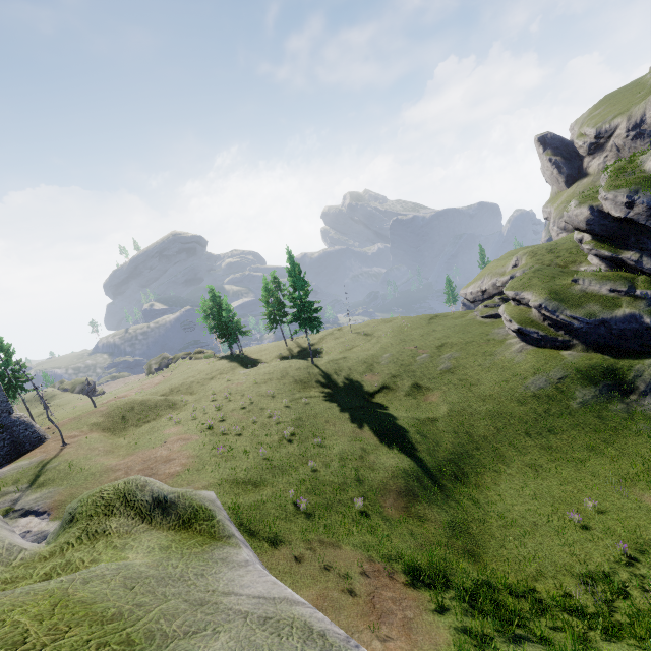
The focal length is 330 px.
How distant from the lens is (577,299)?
1201 inches

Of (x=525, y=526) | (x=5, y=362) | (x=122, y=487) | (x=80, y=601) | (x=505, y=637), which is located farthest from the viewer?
(x=5, y=362)

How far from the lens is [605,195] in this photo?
92.9 ft

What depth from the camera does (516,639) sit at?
11297 millimetres

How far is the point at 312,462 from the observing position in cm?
2259

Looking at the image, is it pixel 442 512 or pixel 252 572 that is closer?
pixel 252 572

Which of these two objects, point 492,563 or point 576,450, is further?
point 576,450

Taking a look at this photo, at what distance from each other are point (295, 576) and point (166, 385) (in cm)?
3825

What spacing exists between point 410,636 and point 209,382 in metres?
36.6

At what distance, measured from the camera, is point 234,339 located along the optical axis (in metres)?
55.5

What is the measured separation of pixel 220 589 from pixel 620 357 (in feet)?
115

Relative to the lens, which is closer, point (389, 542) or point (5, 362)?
point (389, 542)

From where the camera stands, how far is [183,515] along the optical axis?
373cm

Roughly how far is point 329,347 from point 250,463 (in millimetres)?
31746

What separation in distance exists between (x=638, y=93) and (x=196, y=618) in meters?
78.7

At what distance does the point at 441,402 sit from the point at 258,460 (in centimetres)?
1794

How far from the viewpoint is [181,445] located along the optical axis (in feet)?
80.2

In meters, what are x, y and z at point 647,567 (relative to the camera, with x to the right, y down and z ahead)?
(14.30, 10.73, 14.45)

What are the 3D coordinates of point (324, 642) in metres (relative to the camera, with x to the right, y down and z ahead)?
(0.00, 2.14, 2.19)

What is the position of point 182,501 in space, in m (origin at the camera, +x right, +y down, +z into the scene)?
(-1.69, 2.09, 3.86)

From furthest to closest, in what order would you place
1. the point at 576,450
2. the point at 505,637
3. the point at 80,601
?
the point at 576,450
the point at 505,637
the point at 80,601

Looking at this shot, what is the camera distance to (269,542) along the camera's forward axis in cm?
1525

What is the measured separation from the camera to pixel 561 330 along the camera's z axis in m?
30.8
